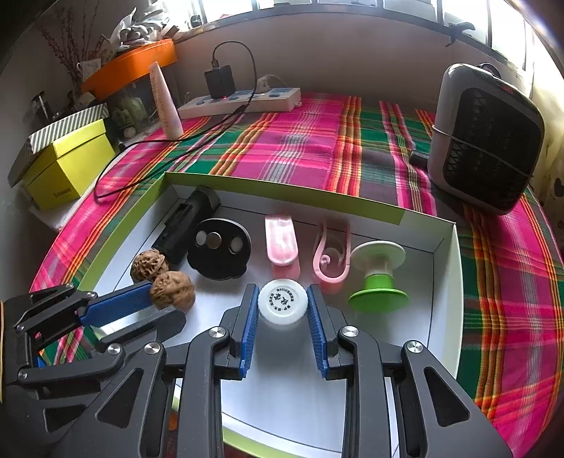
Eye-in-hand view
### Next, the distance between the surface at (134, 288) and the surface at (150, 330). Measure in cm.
3.8 cm

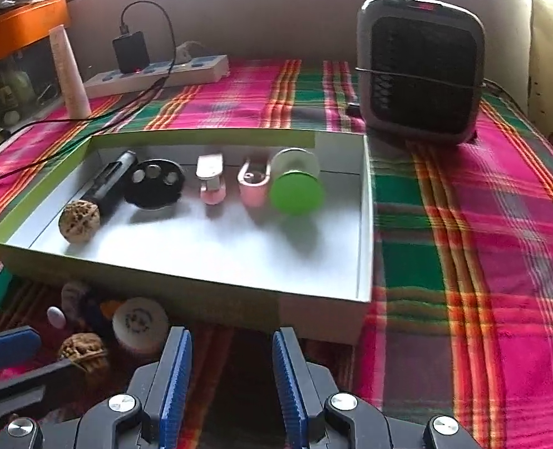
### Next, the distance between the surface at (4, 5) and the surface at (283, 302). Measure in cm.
63.6 cm

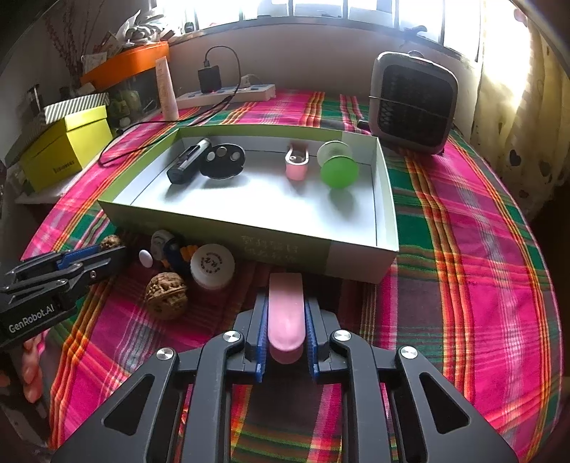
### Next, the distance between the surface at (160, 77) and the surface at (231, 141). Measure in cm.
27.1 cm

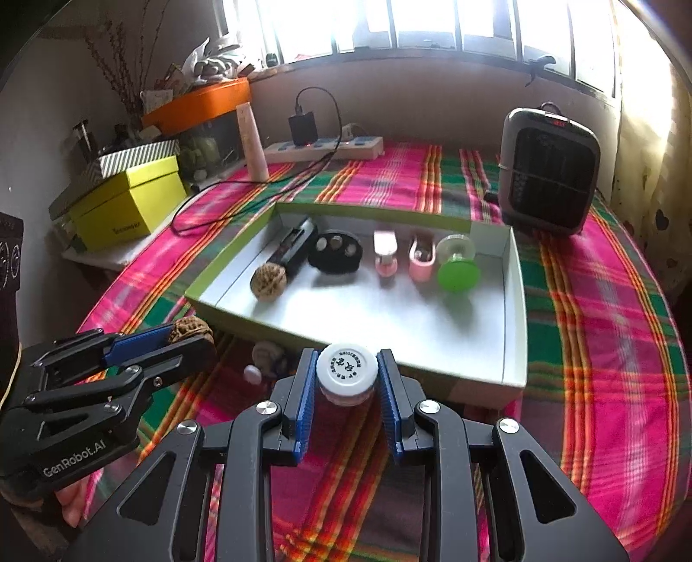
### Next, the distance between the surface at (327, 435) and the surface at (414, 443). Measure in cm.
8.7 cm

